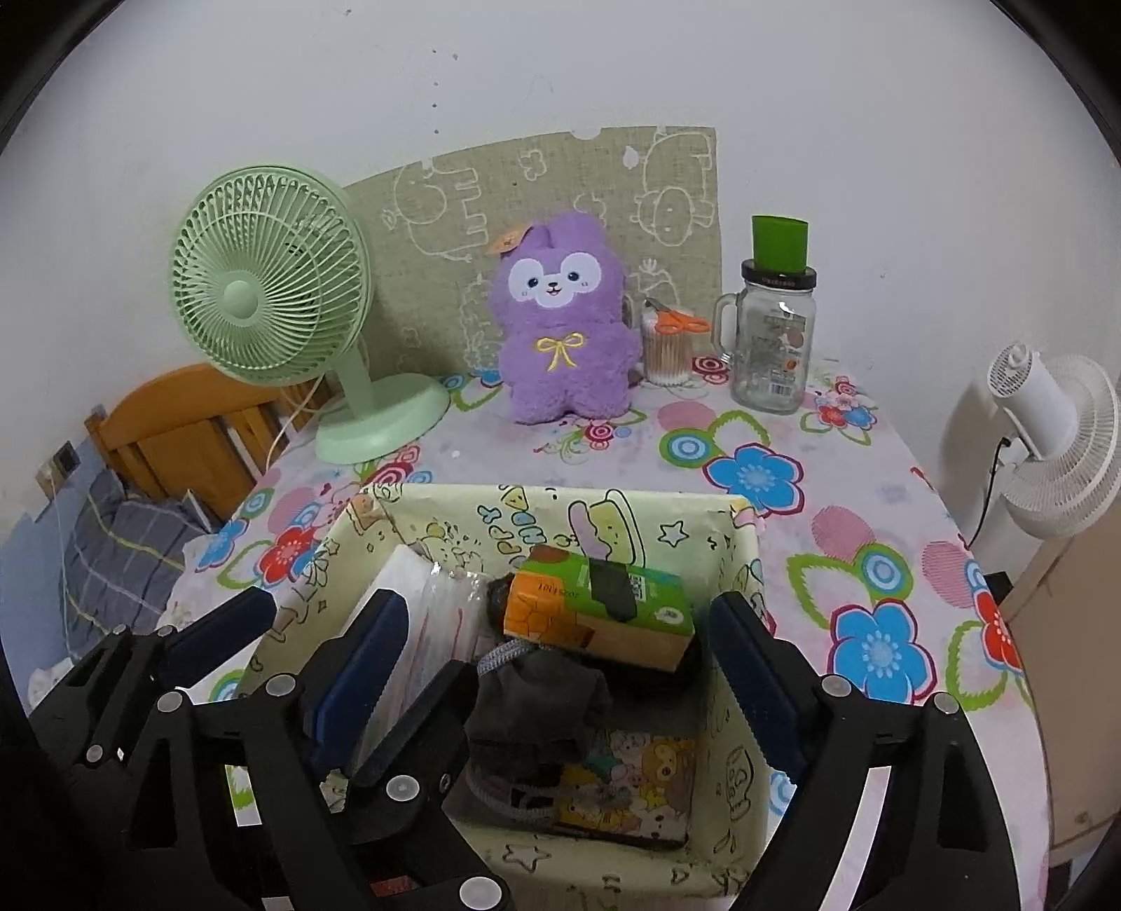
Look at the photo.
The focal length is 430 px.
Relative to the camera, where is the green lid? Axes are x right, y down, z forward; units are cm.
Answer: 18.7, -20.3, 28.6
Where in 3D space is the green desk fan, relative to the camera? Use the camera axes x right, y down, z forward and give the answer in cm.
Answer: -22.4, -17.1, 25.0
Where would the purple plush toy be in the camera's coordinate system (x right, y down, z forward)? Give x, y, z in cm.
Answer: 0.8, -11.3, 38.2
